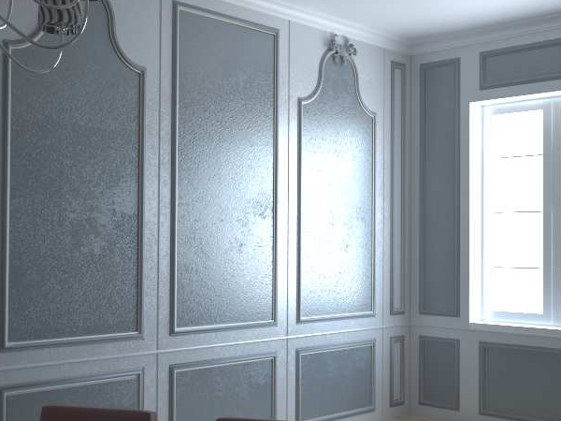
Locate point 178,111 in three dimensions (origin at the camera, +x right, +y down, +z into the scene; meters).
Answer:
(-0.57, -0.55, 4.59)

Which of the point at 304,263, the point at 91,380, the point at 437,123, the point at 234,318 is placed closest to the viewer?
the point at 91,380

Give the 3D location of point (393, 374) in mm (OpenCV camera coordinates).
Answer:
(811, 1183, 5963)

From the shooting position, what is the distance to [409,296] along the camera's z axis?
6156 mm

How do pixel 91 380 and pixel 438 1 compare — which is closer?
pixel 91 380

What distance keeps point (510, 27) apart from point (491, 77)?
0.35 metres

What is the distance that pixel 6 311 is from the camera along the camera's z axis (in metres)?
3.79

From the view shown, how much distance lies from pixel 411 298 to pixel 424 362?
1.55 ft

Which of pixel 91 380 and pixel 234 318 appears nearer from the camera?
pixel 91 380

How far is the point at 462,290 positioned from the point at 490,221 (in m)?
0.53

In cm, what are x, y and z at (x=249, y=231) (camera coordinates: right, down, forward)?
(-19, 13, 496)

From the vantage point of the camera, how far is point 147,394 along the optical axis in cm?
438

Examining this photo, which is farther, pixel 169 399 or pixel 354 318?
pixel 354 318

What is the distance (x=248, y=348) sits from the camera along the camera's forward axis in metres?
4.94

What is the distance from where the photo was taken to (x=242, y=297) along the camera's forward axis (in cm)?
491

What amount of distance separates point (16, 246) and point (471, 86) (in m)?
3.43

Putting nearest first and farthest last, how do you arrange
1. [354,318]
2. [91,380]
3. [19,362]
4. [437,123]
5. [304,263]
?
[19,362] → [91,380] → [304,263] → [354,318] → [437,123]

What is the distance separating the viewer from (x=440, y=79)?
19.8 feet

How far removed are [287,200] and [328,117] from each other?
27.2 inches

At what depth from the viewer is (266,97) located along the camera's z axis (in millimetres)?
5105

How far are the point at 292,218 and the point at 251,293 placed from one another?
0.58 metres

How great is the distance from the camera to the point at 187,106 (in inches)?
183

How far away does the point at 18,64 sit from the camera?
6.67ft
